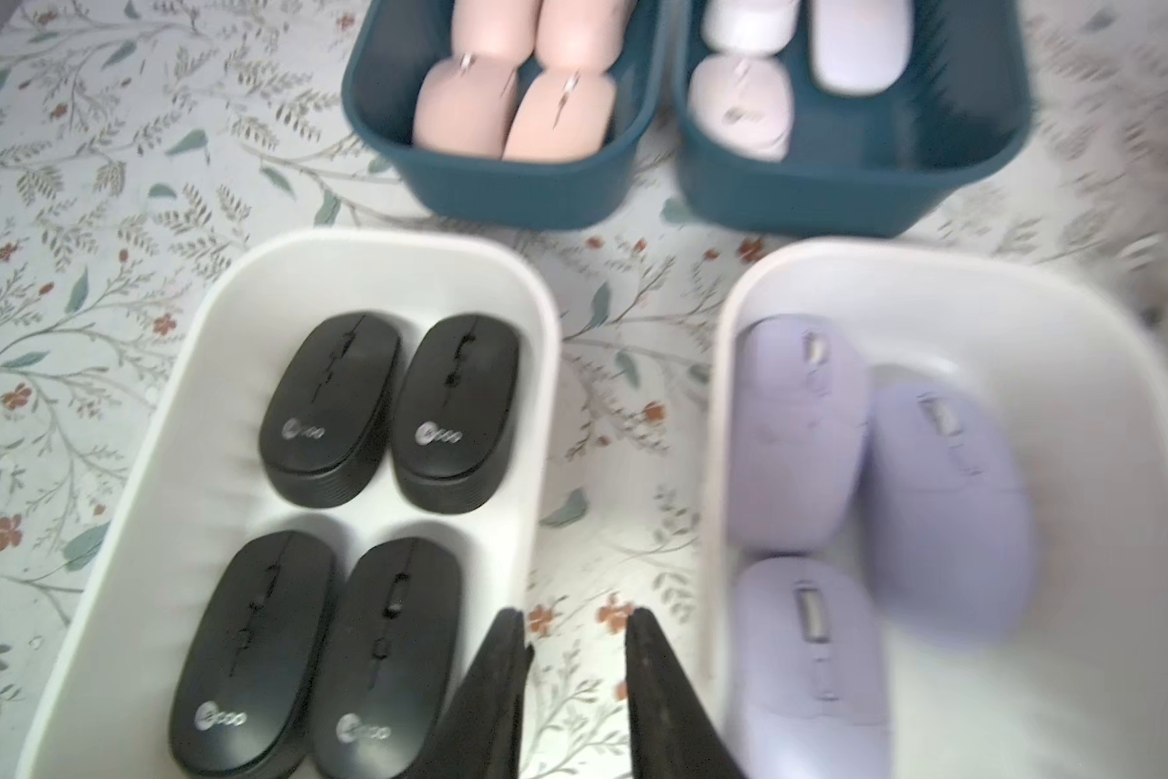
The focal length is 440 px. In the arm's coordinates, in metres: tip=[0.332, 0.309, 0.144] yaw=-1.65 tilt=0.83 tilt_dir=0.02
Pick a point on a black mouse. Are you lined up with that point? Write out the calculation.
Black mouse: at (238, 725)
Going straight down, the gripper lands at: (605, 595)
Offset right in the picture ≈ -0.155 m
Offset up in the picture ≈ -0.048 m
Picture right, in the arm's axes = (cos(yaw), sin(yaw)) = (cos(-1.65), sin(-1.65)) = (-0.079, -0.997)
Picture up, in the arm's axes = (-sin(yaw), cos(yaw)) = (0.997, -0.079)
Move = offset right × picture right + offset up × picture up = -0.155 × (-0.079, -0.997) + (-0.048) × (0.997, -0.079) = (-0.036, 0.158) m
New position = tip + move = (0.332, 0.309) + (-0.036, 0.158) = (0.296, 0.467) m
Length of the move = √((-0.036)² + 0.158²) = 0.162 m
Lined up (within 0.02 m)? 0.162 ≥ 0.02, so no
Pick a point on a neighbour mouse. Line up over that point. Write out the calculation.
Neighbour mouse: at (452, 419)
Going straight down, the gripper lands at: (605, 595)
Offset right in the picture ≈ -0.075 m
Offset up in the picture ≈ 0.077 m
Picture right, in the arm's axes = (cos(yaw), sin(yaw)) = (cos(-1.65), sin(-1.65)) = (-0.079, -0.997)
Picture up, in the arm's axes = (-sin(yaw), cos(yaw)) = (0.997, -0.079)
Move = offset right × picture right + offset up × picture up = -0.075 × (-0.079, -0.997) + 0.077 × (0.997, -0.079) = (0.083, 0.069) m
New position = tip + move = (0.332, 0.309) + (0.083, 0.069) = (0.415, 0.378) m
Length of the move = √(0.083² + 0.069²) = 0.108 m
Lined up before moving (within 0.02 m)? 0.108 ≥ 0.02, so no
